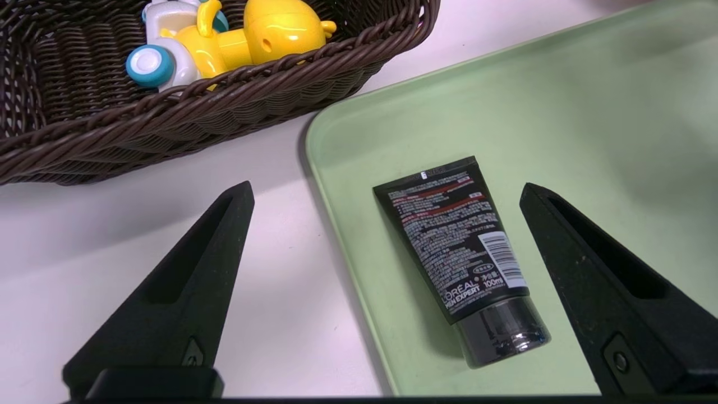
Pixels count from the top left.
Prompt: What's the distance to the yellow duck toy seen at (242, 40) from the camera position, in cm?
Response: It's about 23.1 cm away.

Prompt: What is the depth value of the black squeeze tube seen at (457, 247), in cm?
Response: Somewhere near 21.4 cm.

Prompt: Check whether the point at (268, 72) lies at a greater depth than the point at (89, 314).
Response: no

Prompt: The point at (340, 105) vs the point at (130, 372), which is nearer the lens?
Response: It looks like the point at (130, 372) is nearer.

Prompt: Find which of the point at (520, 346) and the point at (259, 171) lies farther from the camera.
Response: That's the point at (259, 171).

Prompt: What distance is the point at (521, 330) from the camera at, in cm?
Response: Estimated at 18.8 cm.

